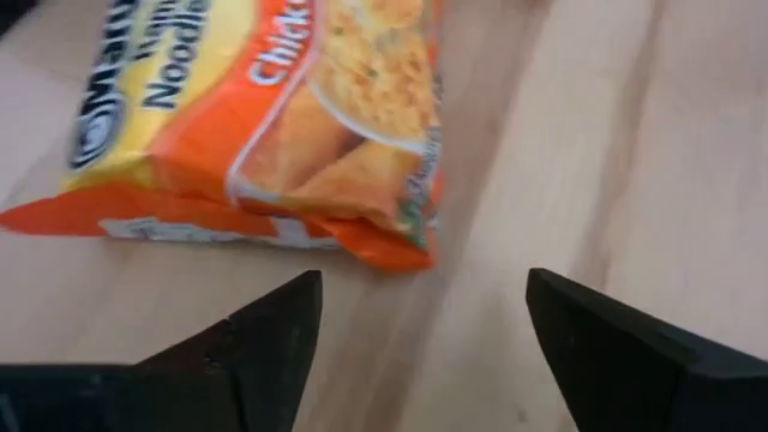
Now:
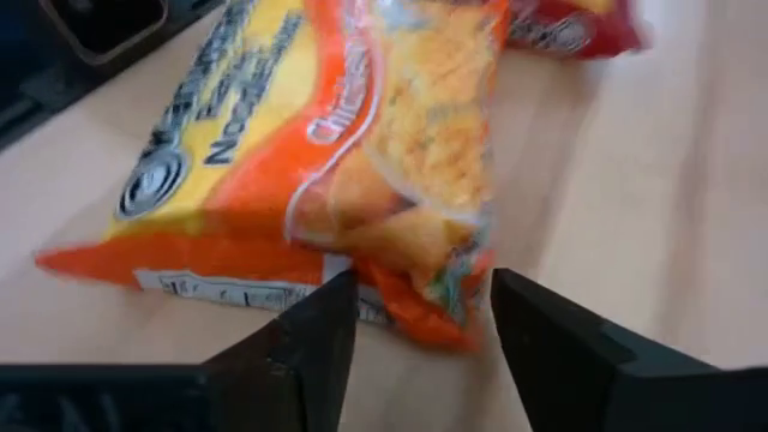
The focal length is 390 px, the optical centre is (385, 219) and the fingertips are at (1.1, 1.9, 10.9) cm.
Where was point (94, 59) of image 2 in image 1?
out of view
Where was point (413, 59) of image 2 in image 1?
out of view
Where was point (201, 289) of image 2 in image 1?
[167, 234]
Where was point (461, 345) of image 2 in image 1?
[424, 266]
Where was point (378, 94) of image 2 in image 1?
[321, 20]
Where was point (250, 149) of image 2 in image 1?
[192, 93]
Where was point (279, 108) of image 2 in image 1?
[218, 44]
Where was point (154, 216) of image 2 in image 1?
[103, 168]
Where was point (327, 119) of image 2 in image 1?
[269, 54]
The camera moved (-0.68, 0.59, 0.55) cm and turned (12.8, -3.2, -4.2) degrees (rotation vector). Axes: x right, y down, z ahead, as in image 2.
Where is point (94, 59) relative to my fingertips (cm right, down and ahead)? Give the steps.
In image 1: out of view, so can't triangulate
Depth by eye ≈ 15.0 cm
Right of the camera ≈ -11.4 cm
Down from the camera ≈ -6.2 cm
From the fingertips = (right, down, depth) − fingertips = (-11.4, -6.2, 15.0) − (1.1, 1.9, 10.9) = (-12.5, -8.1, 4.1) cm
Between the fingers? no
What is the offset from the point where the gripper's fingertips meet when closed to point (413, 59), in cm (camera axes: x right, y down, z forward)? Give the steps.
In image 1: out of view, so can't triangulate
Depth by eye ≈ 13.4 cm
Right of the camera = (x − centre x) × depth / focal length = (413 − 385) × 13.4 / 390 = 1.0 cm
Down from the camera = (y − centre y) × depth / focal length = (59 − 219) × 13.4 / 390 = -5.5 cm
From the fingertips = (right, down, depth) − fingertips = (1.0, -5.5, 13.4) − (1.1, 1.9, 10.9) = (-0.1, -7.4, 2.5) cm
Between the fingers? no
